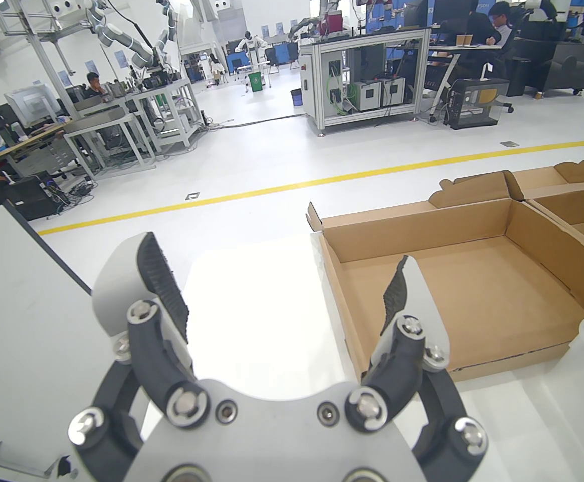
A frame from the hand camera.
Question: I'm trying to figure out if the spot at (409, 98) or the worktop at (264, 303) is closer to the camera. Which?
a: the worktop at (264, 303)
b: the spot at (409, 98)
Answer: a

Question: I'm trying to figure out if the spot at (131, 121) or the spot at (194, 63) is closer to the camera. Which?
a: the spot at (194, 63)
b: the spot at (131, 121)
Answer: b

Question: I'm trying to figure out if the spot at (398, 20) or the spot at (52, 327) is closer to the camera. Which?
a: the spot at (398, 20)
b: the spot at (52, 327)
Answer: b

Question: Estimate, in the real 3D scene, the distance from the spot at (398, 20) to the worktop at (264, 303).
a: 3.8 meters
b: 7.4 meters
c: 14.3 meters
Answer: a

